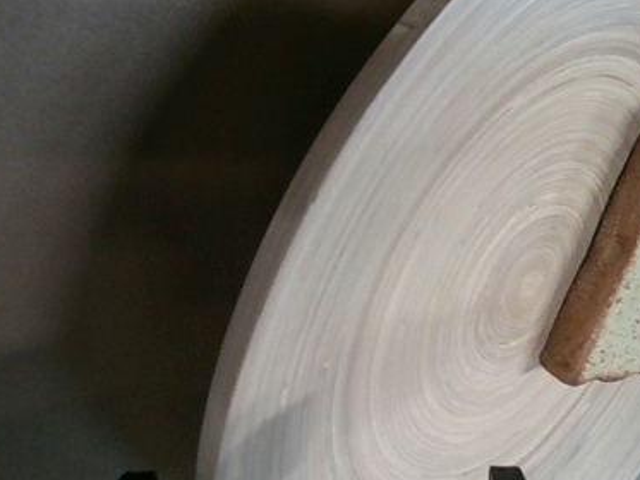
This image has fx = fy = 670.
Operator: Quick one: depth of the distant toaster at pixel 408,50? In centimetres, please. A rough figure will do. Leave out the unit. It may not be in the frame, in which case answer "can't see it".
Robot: can't see it
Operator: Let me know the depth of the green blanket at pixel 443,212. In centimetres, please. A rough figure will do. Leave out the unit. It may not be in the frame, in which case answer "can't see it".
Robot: can't see it
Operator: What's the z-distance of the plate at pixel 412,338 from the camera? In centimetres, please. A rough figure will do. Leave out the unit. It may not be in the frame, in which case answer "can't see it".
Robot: 21
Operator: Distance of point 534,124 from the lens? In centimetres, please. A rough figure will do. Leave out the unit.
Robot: 20
